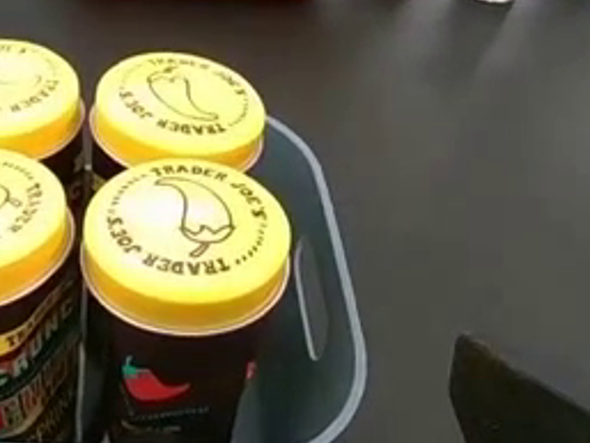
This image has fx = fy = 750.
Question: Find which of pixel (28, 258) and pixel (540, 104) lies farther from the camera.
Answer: Pixel (540, 104)

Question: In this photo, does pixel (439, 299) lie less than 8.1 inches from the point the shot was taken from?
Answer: Nope

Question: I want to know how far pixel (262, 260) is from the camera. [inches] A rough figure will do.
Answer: Roughly 7 inches

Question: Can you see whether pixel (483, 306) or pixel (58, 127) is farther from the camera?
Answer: Pixel (483, 306)

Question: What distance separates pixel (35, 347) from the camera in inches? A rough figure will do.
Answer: Roughly 7 inches

